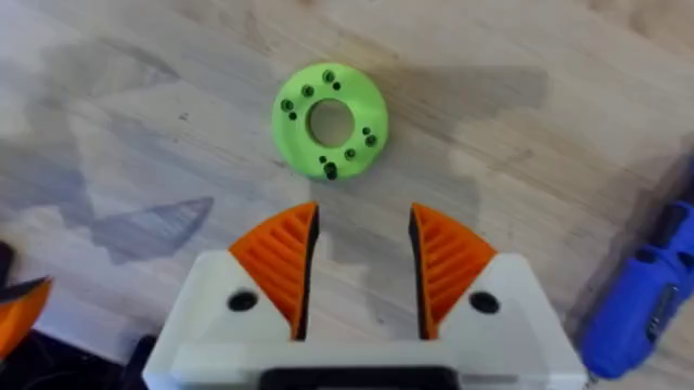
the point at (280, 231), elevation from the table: 21.3 centimeters
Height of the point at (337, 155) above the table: 2.0 centimeters
